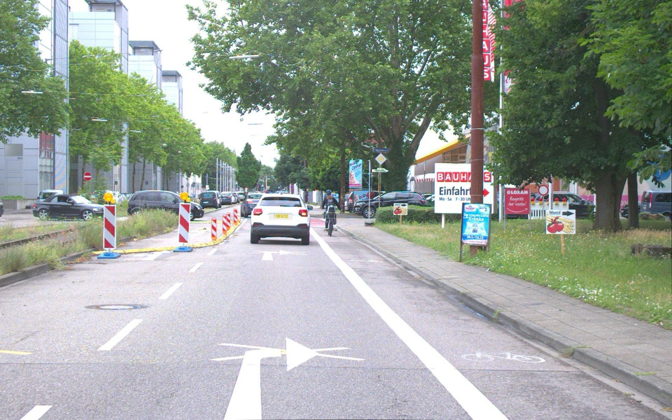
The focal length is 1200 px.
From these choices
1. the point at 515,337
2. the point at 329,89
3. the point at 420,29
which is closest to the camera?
the point at 515,337

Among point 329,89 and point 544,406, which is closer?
point 544,406

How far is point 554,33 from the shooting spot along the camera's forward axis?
3840 centimetres

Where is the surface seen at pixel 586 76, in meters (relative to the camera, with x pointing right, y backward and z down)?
(8.06, -38.29, -4.11)

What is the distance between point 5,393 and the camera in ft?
30.7

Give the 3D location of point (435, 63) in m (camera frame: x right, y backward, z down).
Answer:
(6.42, -75.37, -8.90)

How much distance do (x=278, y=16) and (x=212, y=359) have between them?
62655 mm

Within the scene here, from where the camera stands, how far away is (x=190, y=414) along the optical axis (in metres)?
8.48

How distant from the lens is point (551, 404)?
30.6ft

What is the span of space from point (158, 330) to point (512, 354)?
13.6 feet

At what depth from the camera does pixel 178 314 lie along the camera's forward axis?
1569 centimetres

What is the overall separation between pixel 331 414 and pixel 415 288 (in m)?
12.7

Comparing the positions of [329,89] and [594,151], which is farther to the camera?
[329,89]

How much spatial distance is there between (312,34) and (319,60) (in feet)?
9.44

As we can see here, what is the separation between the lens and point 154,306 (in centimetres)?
1692

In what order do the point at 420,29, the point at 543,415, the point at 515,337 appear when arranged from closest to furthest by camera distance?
the point at 543,415 → the point at 515,337 → the point at 420,29

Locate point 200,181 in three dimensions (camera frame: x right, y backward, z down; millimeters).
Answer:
(-3496, -31423, -641)

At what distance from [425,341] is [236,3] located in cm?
6391

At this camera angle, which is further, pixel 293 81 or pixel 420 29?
pixel 420 29

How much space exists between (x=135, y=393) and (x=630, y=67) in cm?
1376

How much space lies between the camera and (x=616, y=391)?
10050 millimetres

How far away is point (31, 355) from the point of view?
11.5 m

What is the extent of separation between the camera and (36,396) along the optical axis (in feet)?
30.4
